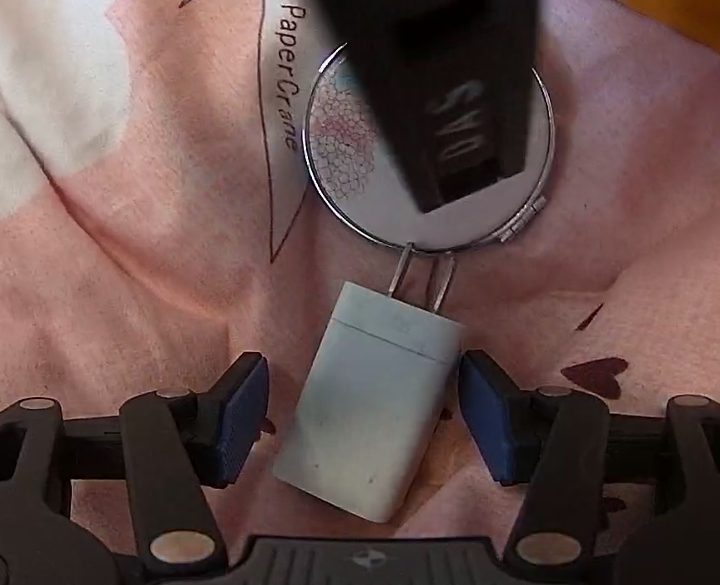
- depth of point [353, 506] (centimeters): 13.6
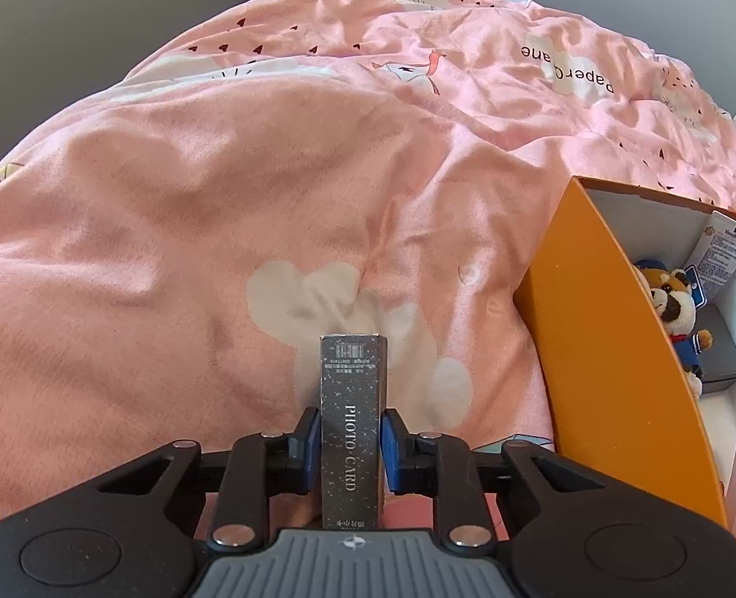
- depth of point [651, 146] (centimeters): 42.9
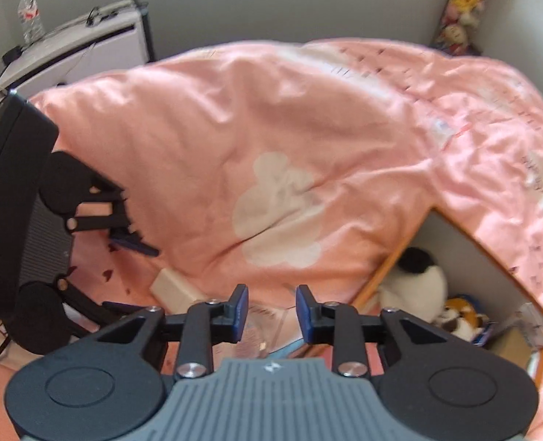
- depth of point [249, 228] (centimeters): 30.5
